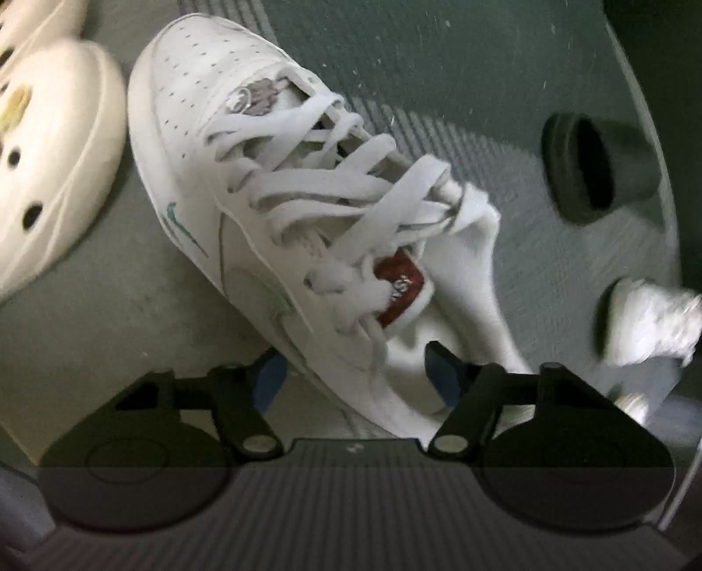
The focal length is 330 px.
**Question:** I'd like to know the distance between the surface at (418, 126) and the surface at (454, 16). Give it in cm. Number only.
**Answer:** 14.2

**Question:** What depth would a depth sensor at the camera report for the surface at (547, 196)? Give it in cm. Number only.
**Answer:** 25.8

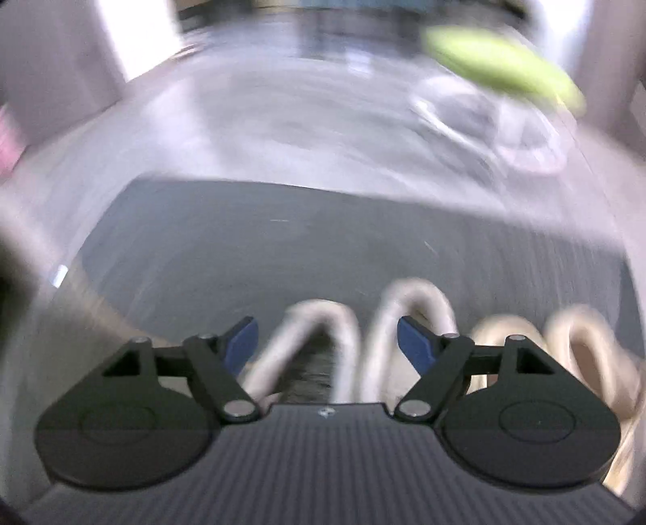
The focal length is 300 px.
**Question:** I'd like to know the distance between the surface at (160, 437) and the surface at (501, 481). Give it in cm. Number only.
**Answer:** 6.3

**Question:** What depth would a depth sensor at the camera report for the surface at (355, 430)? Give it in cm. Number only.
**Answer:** 5.3

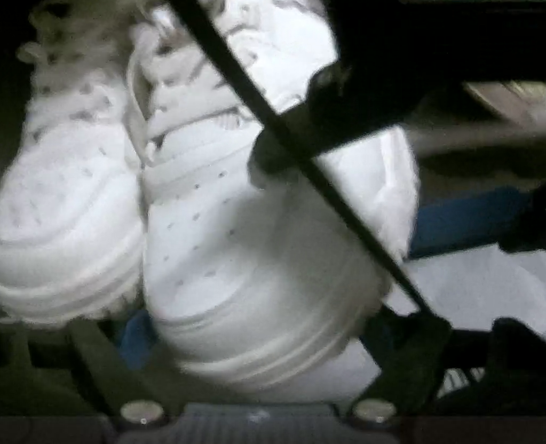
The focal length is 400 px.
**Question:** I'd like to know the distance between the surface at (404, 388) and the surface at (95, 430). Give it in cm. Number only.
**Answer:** 5.6

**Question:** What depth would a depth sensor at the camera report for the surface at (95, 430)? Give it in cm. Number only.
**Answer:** 5.3

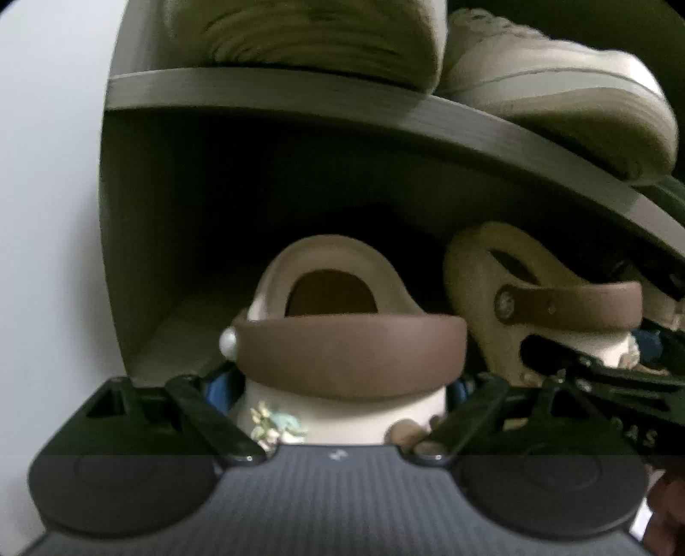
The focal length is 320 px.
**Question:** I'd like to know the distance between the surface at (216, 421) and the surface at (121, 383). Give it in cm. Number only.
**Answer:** 3.8

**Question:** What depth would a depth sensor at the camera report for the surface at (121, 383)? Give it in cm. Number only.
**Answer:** 7.7

